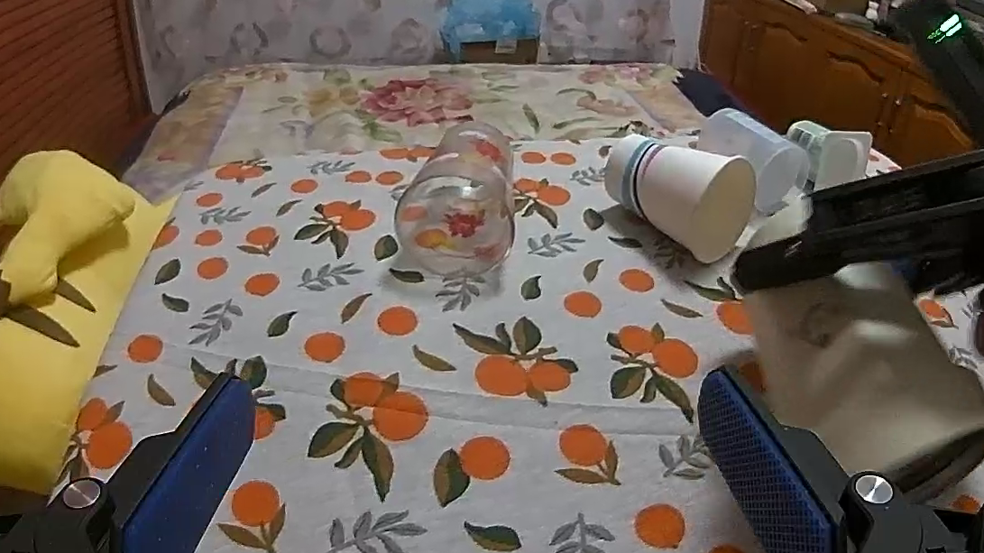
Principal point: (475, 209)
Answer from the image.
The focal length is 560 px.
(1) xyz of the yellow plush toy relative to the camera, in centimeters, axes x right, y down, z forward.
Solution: (-39.8, 6.8, 37.1)
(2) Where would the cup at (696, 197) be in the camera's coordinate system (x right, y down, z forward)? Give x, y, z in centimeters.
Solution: (12.5, -1.3, 30.2)
